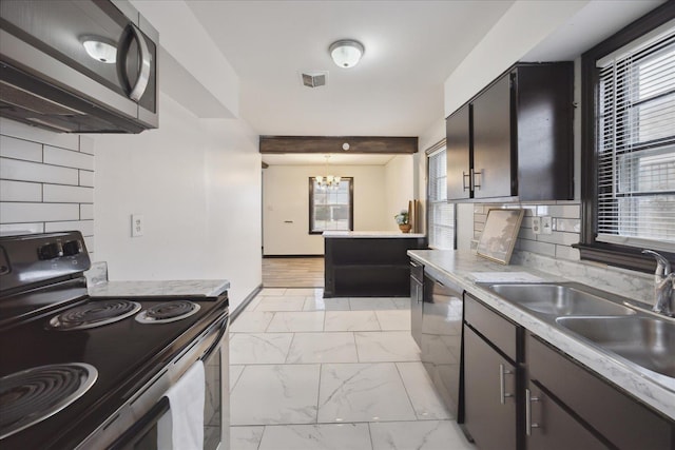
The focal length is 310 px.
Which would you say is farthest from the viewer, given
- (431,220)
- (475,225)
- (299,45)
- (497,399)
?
(431,220)

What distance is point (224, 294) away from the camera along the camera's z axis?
59.2 inches

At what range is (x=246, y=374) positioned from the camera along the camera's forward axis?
236cm

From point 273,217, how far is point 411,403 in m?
6.60

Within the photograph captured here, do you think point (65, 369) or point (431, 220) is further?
point (431, 220)

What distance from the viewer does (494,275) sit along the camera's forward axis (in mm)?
1722

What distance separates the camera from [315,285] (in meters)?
5.18

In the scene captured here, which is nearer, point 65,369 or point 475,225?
point 65,369

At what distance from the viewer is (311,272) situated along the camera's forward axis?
247 inches

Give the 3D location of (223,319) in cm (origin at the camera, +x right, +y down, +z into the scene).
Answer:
(-49, 41, 132)

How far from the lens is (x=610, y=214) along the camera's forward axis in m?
1.52

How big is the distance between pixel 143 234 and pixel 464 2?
2.30m

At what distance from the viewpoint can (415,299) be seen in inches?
105

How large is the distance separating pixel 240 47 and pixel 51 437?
231 centimetres

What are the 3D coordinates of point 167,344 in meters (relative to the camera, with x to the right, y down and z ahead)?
(-0.49, 0.34, 0.89)

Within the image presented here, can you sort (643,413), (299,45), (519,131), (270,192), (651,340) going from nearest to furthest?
(643,413)
(651,340)
(519,131)
(299,45)
(270,192)

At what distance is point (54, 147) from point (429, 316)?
2.30 m

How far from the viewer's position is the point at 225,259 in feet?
10.7

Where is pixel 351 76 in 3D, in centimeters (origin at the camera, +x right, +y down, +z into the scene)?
(12, -128, 264)

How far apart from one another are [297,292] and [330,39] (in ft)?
11.7

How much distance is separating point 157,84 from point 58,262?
81 centimetres

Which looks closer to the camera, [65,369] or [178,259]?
[65,369]

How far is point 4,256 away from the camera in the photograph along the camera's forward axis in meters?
1.02
